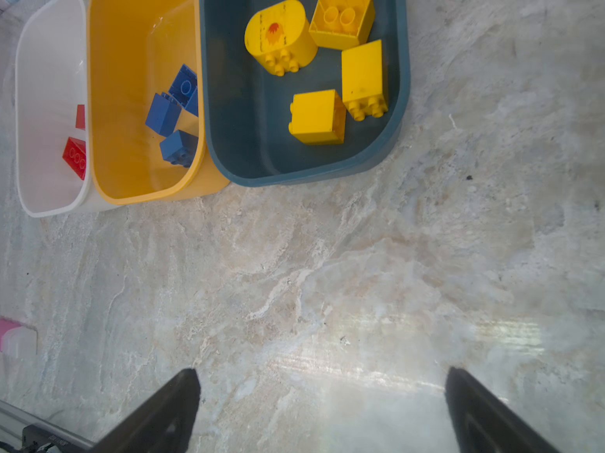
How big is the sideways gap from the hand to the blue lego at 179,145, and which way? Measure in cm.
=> 14.5cm to the left.
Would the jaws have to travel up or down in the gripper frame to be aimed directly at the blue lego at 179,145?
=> Up.
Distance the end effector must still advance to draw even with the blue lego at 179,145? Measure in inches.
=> 8.8in.
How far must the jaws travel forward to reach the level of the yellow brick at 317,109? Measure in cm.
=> 17.5cm.
